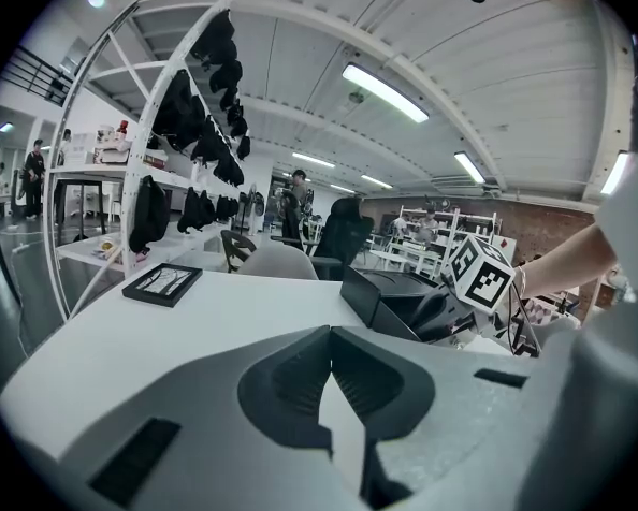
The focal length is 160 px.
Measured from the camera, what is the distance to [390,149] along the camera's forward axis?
3035 millimetres

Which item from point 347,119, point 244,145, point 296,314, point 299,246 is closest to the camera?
point 296,314

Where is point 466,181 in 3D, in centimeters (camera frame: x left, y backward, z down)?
(-359.9, -286.4, -177.6)

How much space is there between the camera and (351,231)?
1090 mm

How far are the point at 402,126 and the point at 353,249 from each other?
2.703 metres

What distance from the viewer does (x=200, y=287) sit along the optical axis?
0.299m

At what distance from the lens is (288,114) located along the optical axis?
7.529ft

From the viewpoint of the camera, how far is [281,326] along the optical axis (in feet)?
0.834

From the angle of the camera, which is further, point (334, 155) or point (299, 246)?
point (334, 155)

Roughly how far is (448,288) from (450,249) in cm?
426.1

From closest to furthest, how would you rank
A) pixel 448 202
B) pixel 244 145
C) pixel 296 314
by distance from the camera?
1. pixel 296 314
2. pixel 244 145
3. pixel 448 202

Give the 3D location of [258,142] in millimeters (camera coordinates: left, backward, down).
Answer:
(1701, -3758, -3101)

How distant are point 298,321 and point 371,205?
505.0 cm

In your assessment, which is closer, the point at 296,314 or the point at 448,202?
the point at 296,314

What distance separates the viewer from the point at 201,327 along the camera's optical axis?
7.93 inches

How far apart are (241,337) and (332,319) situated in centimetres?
16.6

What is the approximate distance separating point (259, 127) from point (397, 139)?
3063 millimetres

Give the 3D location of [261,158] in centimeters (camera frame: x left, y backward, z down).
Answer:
(163.1, -398.6, -270.5)

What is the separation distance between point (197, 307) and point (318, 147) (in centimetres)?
454.1

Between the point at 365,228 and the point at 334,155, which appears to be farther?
the point at 334,155

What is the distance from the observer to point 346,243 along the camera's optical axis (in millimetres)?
1112

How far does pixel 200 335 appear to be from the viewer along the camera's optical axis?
188mm

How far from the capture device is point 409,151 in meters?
2.842
